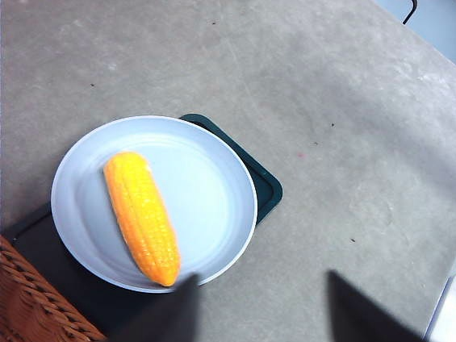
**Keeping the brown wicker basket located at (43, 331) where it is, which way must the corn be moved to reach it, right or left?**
left

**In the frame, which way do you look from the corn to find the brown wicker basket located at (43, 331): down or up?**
down

